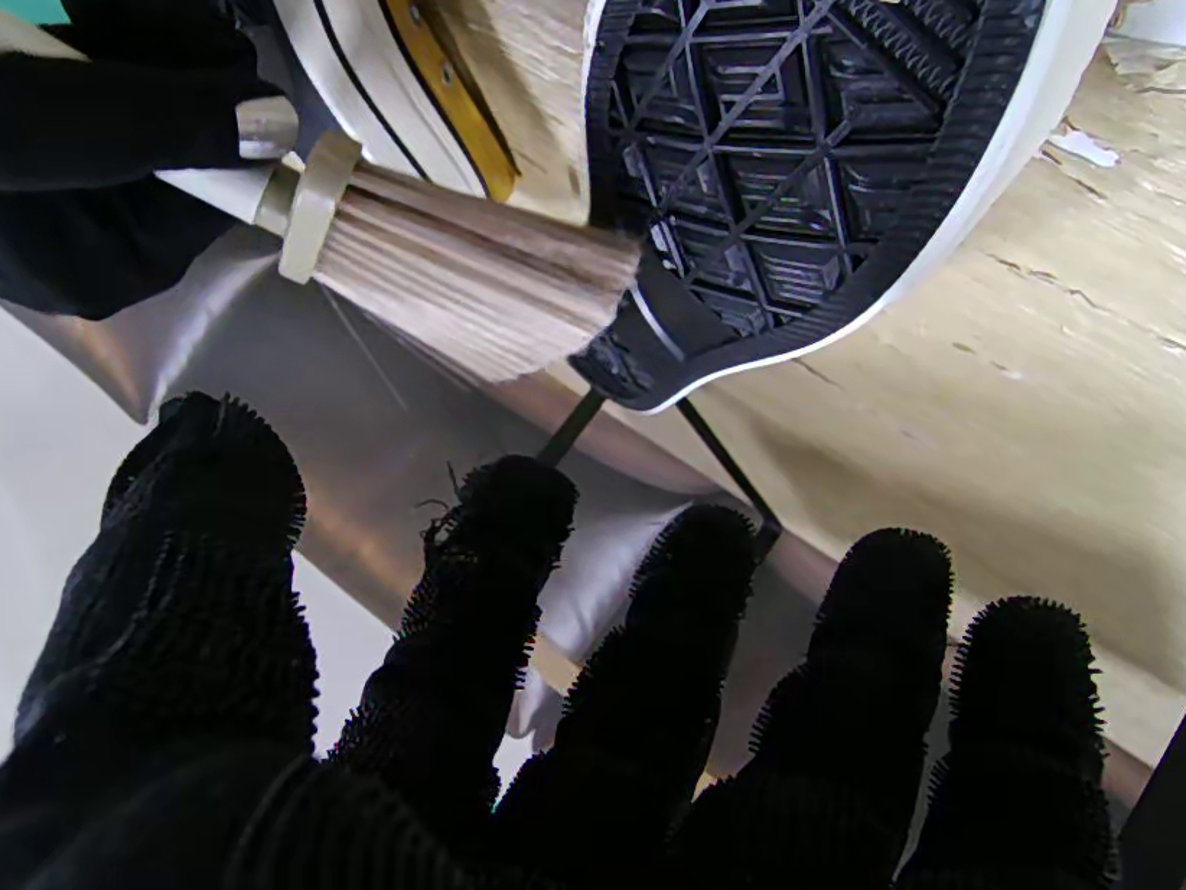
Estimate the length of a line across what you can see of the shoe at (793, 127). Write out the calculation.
Physical span ≈ 9.1 cm
Edges: (586, 120), (1046, 136)
Span in pixels = sqrt((1046 - 586)^2 + (136 - 120)^2) = 460 px
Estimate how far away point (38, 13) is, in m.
0.473
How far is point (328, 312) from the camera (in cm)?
65.0
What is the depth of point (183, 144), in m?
0.171
